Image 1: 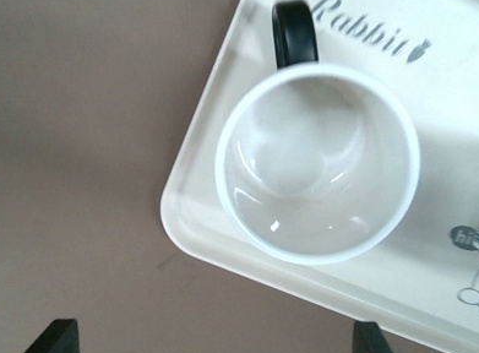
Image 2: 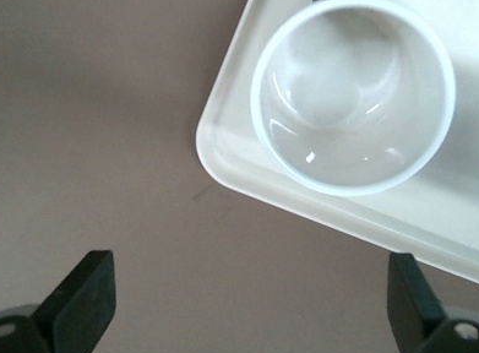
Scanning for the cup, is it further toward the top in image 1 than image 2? No
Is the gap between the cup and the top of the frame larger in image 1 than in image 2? Yes
